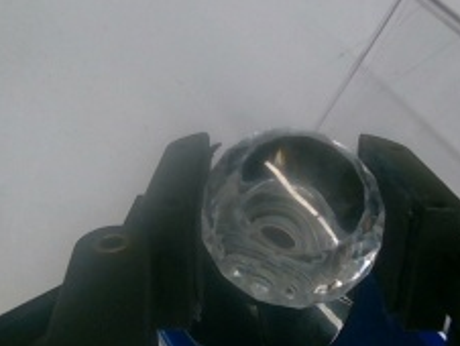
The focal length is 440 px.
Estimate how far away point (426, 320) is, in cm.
8.1
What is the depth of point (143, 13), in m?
0.250
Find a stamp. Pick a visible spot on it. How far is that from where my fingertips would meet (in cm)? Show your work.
Where the fingertips would meet: at (282, 184), depth: about 11.2 cm
Stamp: at (290, 214), depth: about 8.4 cm
Forward = object depth - fingertip depth = 8.4 - 11.2 = -2.8 cm
Right of the fingertips: about -0.1 cm
Down from the fingertips: about 0.4 cm
Straight-line distance = sqrt(forward^2 + right^2 + down^2) = sqrt((-2.8)^2 + (-0.1)^2 + 0.4^2) = 2.8 cm
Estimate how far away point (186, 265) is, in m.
0.077
